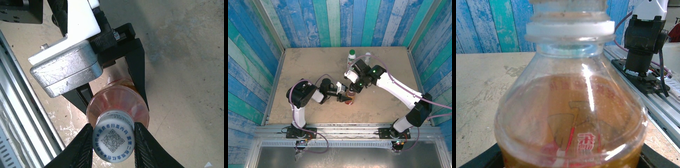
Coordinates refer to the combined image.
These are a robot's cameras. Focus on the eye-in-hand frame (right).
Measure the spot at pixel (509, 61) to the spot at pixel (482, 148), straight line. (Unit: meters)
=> roughly 0.349 m
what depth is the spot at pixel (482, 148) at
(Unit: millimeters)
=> roughly 189 mm
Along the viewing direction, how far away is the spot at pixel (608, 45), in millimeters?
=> roughly 670 mm
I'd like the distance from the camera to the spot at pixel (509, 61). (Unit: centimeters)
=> roughly 48.0 cm
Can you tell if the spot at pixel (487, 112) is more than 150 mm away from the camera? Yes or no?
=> yes
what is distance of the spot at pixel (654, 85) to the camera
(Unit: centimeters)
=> roughly 33.0 cm
